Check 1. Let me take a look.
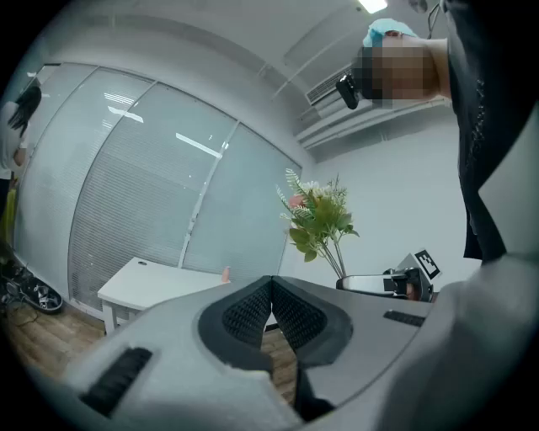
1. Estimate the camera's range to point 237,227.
~4.1 ft
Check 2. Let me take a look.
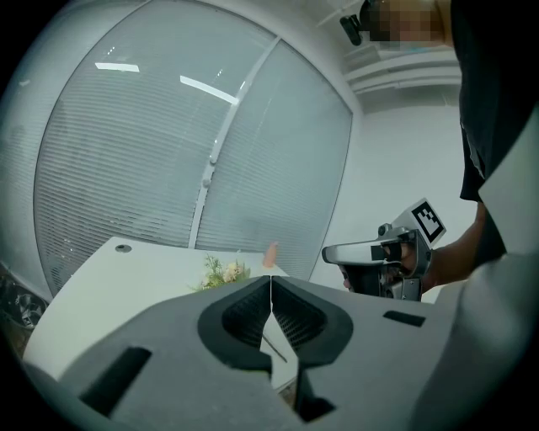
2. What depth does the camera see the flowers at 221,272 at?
~1.0 ft
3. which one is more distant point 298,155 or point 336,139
point 336,139
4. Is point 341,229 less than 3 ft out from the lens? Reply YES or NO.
NO
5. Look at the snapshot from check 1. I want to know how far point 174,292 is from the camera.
~1.8 ft
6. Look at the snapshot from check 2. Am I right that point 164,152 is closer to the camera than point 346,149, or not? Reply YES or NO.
YES
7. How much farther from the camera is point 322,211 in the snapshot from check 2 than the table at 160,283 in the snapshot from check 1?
1.7 ft
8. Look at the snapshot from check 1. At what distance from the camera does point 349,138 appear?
~5.5 ft
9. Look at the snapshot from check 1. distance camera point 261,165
~4.8 ft
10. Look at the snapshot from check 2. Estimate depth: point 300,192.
~2.9 ft
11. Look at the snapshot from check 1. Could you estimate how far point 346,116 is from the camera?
~4.4 ft
